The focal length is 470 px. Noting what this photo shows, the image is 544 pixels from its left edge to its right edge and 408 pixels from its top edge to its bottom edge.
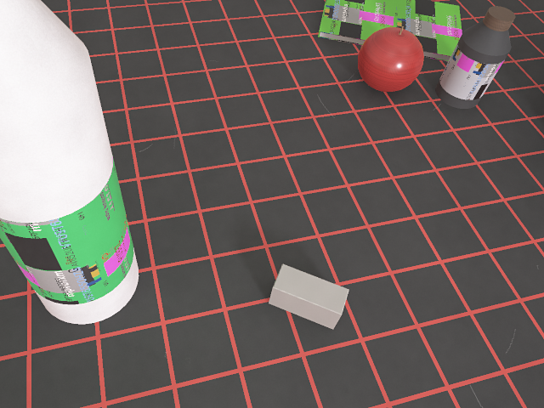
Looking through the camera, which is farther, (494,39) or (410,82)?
(410,82)

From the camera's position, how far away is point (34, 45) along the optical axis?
0.684 feet

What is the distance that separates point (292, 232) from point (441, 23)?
1.485ft

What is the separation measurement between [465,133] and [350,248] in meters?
0.240

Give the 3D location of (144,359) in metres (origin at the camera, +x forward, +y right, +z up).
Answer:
(0.383, -0.106, -0.129)

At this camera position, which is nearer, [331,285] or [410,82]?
[331,285]

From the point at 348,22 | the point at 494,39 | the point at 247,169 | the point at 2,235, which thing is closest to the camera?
the point at 2,235

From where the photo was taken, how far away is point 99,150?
0.892 ft

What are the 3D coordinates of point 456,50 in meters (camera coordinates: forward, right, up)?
(0.585, 0.223, 0.186)

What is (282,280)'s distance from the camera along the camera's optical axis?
0.405 m

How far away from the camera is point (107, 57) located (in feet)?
1.988

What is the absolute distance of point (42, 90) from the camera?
0.215m

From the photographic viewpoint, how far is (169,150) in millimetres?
522

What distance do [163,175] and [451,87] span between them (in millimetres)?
377

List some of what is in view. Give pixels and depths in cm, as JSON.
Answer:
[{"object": "book", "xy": [381, 14], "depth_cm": 72.0}, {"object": "bottle", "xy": [476, 59], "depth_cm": 56.6}, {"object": "block", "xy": [308, 297], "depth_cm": 39.9}]

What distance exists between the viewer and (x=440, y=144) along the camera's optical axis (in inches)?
22.74

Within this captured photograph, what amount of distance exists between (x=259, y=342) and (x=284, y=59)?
400mm

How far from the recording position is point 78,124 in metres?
0.241
